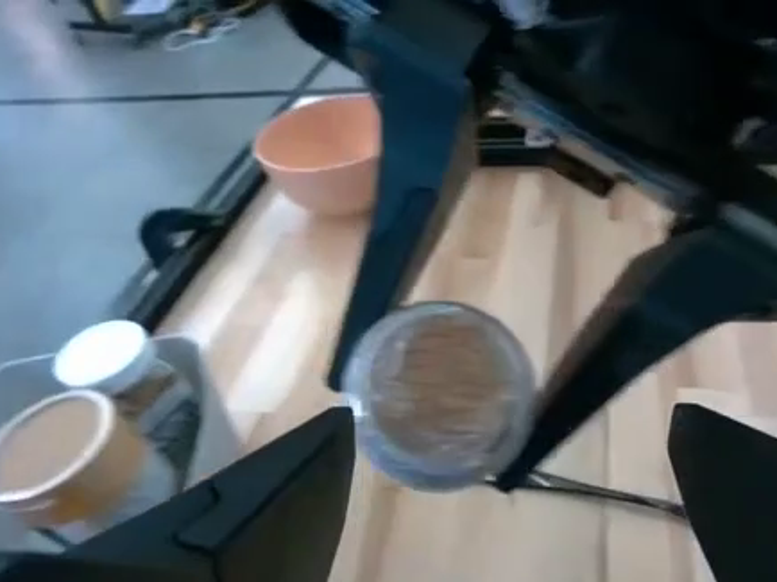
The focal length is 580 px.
Q1. If the white-lidded jar at 72,471 were turned to face the small barcoded jar at 439,369, would it be facing to the left or right in the photo?
A1. Right

Q2. In standard pixel coordinates, does the white-lidded jar at 72,471 have a larger x-coordinate than the small barcoded jar at 439,369?
A2. No

Q3. Is the sign of range_to(the white-lidded jar at 72,471) minus range_to(the small barcoded jar at 439,369) positive or negative?
A3. Positive

Q4. Suppose one were moved onto the camera's line of sight to the other, both keeping their distances. Which of the white-lidded jar at 72,471 or the small barcoded jar at 439,369 would be blocked?
A4. The white-lidded jar

